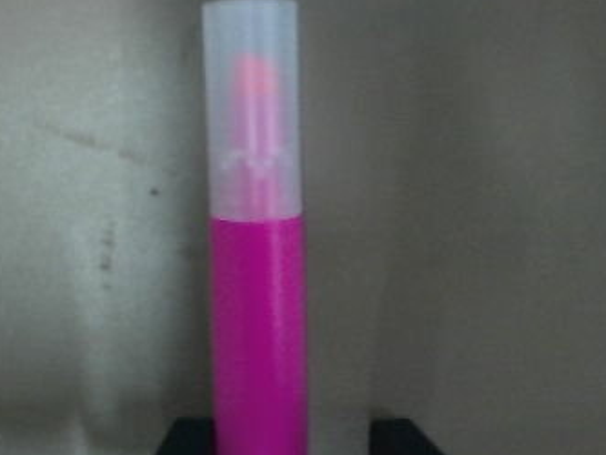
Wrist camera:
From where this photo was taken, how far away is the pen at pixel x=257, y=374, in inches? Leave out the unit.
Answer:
5
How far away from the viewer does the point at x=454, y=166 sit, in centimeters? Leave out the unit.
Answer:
15
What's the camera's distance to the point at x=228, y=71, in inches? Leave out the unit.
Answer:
5
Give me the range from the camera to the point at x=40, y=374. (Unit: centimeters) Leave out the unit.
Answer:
15
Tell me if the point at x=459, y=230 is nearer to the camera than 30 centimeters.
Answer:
Yes.
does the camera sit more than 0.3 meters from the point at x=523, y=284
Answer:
No.
